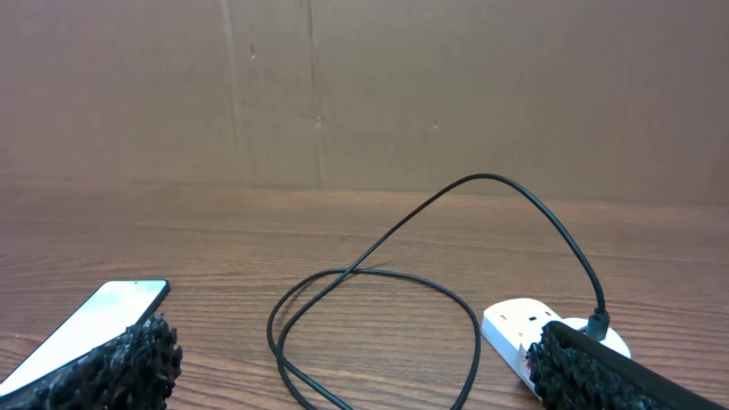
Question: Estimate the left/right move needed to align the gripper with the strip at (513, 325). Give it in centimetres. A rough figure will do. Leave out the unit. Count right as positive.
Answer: +13

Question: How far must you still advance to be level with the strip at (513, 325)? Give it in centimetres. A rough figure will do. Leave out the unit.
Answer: 17

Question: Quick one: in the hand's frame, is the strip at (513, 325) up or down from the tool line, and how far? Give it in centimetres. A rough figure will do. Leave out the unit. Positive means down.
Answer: +15

